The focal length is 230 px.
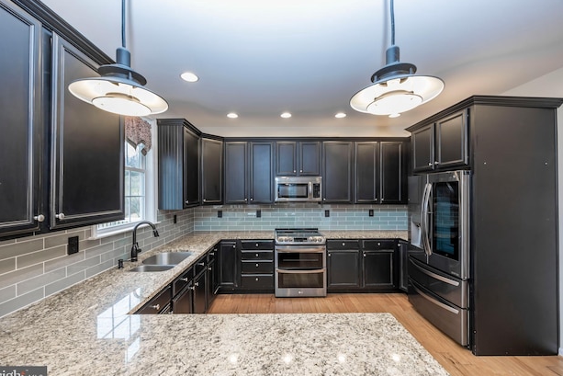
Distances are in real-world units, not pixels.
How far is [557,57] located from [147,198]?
4.25m

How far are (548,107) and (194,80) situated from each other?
328 centimetres

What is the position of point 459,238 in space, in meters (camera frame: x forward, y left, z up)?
(2.21, -1.66, -0.47)

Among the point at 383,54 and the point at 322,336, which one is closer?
the point at 322,336

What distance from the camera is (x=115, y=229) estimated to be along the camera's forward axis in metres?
2.18

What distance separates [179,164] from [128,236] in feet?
3.52

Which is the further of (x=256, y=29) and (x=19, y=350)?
(x=256, y=29)

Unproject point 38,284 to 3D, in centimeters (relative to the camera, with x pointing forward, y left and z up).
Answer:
(140, 149, -59)

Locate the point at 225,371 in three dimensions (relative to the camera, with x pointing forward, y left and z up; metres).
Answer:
(0.80, 0.20, -0.64)

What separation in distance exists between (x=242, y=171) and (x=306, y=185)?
1.05 metres

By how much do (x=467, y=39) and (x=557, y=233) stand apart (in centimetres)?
193

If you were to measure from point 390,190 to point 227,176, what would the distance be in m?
2.64

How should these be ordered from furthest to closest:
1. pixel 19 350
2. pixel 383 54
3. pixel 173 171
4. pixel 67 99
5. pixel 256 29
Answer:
pixel 173 171, pixel 383 54, pixel 256 29, pixel 67 99, pixel 19 350

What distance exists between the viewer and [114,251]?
2112mm

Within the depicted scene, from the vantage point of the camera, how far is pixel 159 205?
2928 mm

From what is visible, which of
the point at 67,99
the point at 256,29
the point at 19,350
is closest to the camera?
the point at 19,350

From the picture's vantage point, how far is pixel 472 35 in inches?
66.2

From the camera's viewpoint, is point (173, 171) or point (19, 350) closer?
point (19, 350)

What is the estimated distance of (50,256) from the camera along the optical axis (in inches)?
58.7

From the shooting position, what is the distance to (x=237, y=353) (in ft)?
2.96

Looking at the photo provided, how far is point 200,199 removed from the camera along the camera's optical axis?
11.4ft

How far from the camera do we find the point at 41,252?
1.43 metres

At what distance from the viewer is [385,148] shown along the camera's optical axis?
12.5ft
